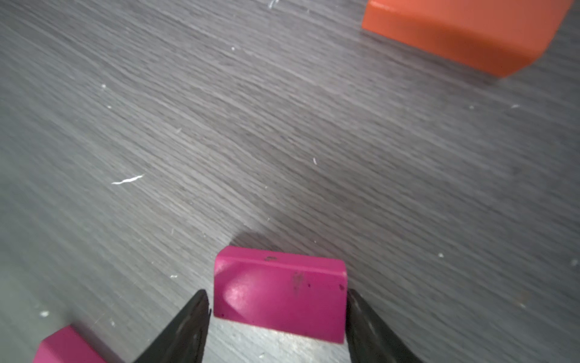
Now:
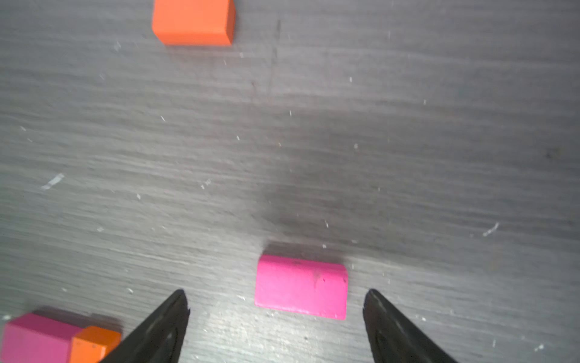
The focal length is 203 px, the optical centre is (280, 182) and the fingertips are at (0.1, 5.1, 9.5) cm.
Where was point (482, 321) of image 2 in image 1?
out of view
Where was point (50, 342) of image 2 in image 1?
out of view
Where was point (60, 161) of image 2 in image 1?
[140, 154]
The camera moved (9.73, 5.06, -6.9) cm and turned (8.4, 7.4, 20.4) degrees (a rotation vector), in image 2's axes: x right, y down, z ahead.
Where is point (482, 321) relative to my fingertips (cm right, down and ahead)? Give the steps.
Same point in image 1: out of view, so can't triangulate
Estimated depth: about 13.1 cm
Right of the camera: about 13.1 cm
Down from the camera: about 8.3 cm
From the fingertips = (right, down, depth) - fingertips = (13.1, 8.3, 13.1) - (0.1, 5.1, 9.5) = (13.0, 3.2, 3.6) cm
Between the fingers? no
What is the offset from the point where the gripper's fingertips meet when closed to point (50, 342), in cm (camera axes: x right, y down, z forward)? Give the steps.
Same point in image 1: out of view, so can't triangulate
Estimated depth: about 15.2 cm
Right of the camera: about -17.3 cm
Down from the camera: about 11.2 cm
From the fingertips = (right, down, depth) - fingertips = (-17.3, 11.2, 15.2) - (0.1, 5.1, 9.5) = (-17.4, 6.1, 5.7) cm
Between the fingers? no
